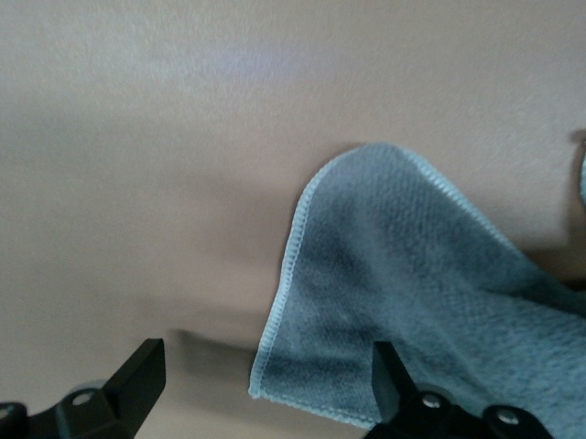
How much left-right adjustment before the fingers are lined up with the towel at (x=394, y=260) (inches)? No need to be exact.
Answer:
right 2
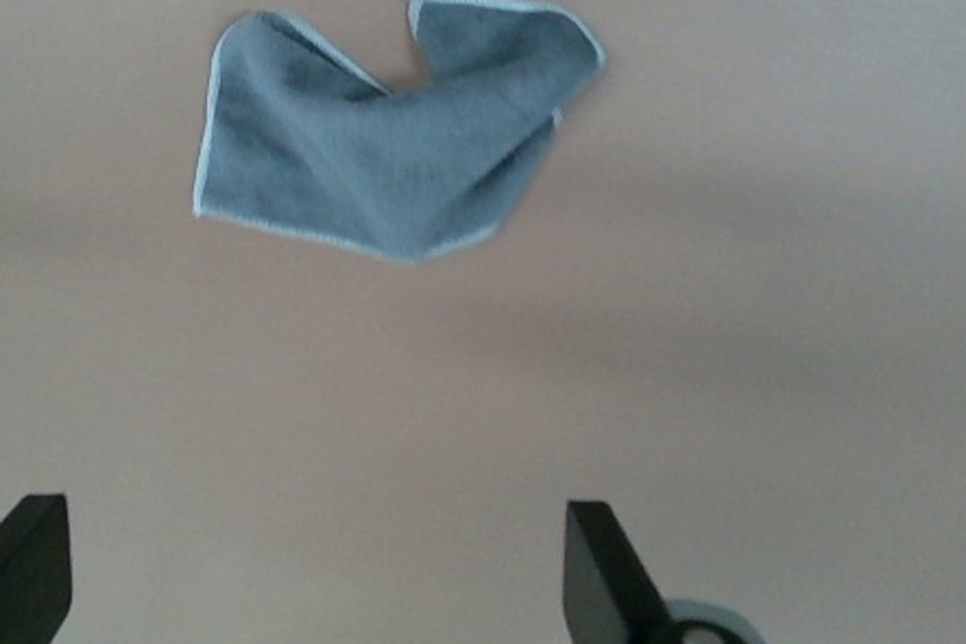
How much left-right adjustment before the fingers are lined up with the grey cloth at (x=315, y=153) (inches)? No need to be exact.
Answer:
left 1
